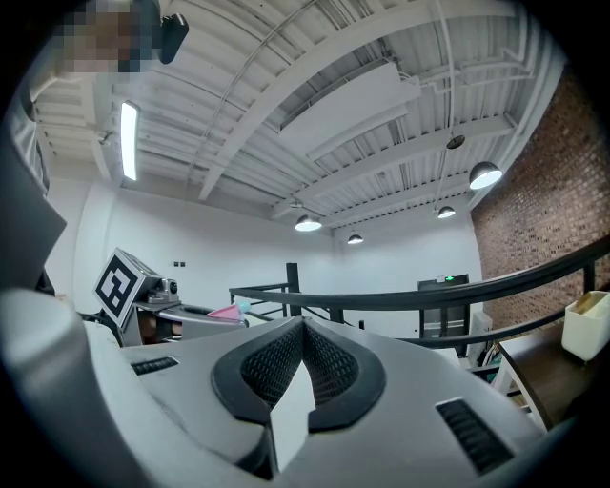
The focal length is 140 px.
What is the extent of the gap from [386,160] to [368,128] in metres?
1.11

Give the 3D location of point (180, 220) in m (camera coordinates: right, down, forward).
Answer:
(-3.240, -0.606, 3.063)

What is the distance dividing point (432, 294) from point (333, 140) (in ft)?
8.05

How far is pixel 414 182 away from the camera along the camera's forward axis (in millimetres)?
3758

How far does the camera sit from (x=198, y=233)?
11.087ft

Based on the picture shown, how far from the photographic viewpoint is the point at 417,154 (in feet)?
6.93

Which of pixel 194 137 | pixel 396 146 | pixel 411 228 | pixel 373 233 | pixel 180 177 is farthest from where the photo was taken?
pixel 373 233

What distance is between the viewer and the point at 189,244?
10.453 ft

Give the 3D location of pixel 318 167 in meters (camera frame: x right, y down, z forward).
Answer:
(0.362, -1.860, 3.234)

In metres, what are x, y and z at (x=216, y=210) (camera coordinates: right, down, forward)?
(-2.549, -0.983, 3.771)

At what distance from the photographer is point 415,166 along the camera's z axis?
9.969 ft

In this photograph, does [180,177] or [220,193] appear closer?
[180,177]

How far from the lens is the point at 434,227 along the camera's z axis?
510.3cm

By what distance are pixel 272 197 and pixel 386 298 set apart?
4.39 metres

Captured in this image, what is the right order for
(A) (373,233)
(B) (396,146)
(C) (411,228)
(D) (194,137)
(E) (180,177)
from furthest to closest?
(A) (373,233) → (C) (411,228) → (E) (180,177) → (B) (396,146) → (D) (194,137)

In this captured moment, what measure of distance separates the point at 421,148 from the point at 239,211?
16.176 ft

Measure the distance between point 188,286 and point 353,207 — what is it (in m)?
6.06

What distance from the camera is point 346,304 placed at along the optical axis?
842 millimetres

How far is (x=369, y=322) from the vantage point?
660.8 cm

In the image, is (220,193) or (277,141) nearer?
(277,141)

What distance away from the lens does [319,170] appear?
3335 mm

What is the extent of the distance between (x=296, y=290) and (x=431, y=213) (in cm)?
670.0

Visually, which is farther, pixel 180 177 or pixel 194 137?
pixel 180 177
